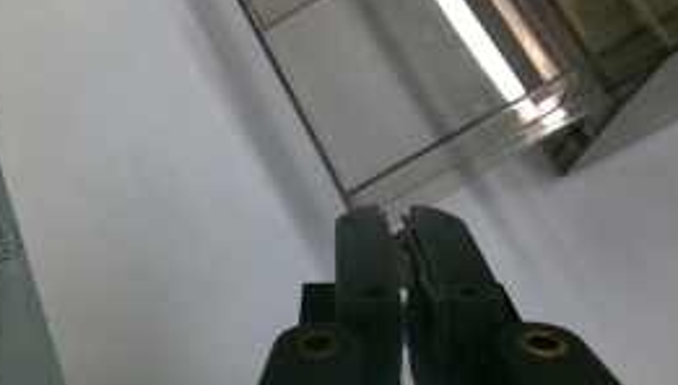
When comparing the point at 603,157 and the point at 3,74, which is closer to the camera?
the point at 603,157

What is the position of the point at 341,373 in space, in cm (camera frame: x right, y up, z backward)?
(0.0, -2.1, -6.5)

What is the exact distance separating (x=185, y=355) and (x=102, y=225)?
0.071 m

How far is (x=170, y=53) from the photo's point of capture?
0.887ft

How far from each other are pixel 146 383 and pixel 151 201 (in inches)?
3.08

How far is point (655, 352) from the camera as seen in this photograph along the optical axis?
20.4cm

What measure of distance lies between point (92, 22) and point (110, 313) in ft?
0.471

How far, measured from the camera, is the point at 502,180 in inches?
9.03

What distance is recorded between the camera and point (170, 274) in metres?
0.243

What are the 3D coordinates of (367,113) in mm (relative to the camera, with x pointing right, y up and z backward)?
(12, 34, -246)

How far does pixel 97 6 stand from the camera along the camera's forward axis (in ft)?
0.932

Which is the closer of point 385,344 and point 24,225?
point 385,344

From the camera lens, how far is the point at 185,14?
274mm

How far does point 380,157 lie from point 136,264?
0.380 feet

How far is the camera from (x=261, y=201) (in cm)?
24.4

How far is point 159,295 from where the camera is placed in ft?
0.791

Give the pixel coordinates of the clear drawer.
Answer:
(406, 63)

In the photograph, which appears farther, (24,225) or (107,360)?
(24,225)
